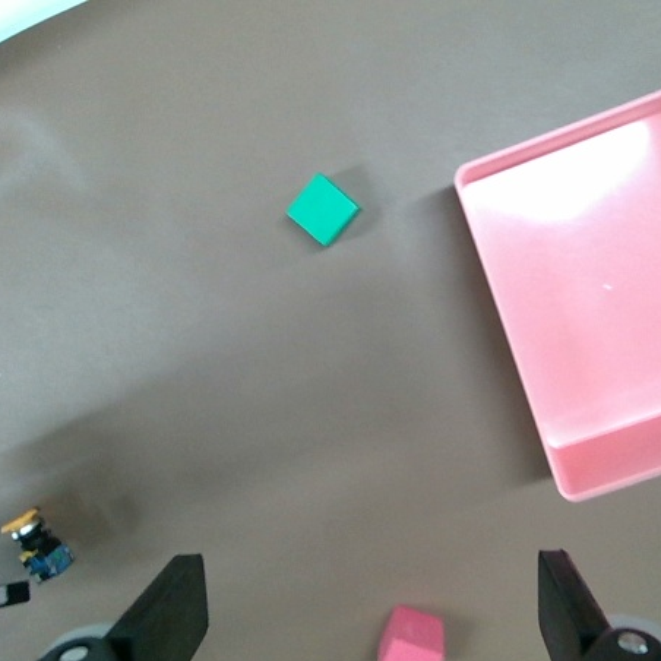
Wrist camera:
- From what you can see, is the green cube at pixel (323, 211) too wide to fit between fingers opened to 30 mm?
- Yes
- Someone wants to drag the pink tray at pixel (626, 234) to the green cube at pixel (323, 211). Do they drag it right or left in the picture?
- Left
